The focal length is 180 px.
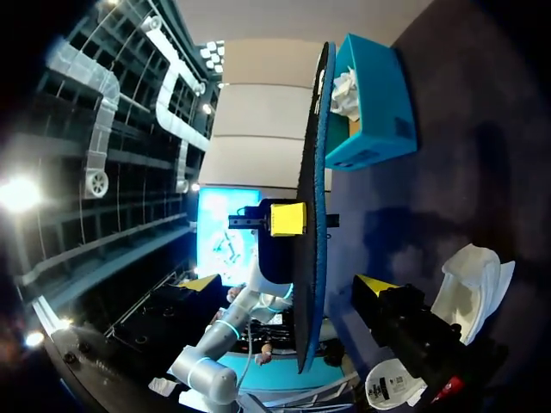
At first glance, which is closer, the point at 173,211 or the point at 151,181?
the point at 151,181

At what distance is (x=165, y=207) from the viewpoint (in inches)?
199.42

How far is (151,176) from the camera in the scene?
4211 mm

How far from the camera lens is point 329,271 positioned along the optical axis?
0.82 m

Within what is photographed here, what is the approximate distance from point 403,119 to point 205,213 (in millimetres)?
1825

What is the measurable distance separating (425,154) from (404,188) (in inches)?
3.80

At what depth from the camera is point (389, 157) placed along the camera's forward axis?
375mm

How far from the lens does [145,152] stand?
11.831 feet

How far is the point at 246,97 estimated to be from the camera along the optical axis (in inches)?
78.61

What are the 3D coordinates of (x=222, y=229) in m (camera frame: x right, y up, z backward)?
(-0.663, -0.181, -1.760)

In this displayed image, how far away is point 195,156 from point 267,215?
22.808 ft

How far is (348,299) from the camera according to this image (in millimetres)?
570

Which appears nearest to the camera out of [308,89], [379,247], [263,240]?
[263,240]

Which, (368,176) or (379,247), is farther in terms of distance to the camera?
(368,176)

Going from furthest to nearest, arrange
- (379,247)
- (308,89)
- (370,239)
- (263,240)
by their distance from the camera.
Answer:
(308,89)
(370,239)
(379,247)
(263,240)

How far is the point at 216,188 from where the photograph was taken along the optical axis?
174.3 cm

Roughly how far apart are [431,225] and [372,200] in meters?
0.24

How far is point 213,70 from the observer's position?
4.51m

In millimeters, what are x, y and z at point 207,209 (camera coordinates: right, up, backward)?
(-818, 21, -1735)

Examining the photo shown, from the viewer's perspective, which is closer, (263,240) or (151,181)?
(263,240)

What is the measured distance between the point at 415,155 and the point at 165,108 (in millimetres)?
5270

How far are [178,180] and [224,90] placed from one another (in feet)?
13.59

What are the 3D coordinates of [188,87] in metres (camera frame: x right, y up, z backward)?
(-3.287, 4.102, -4.264)
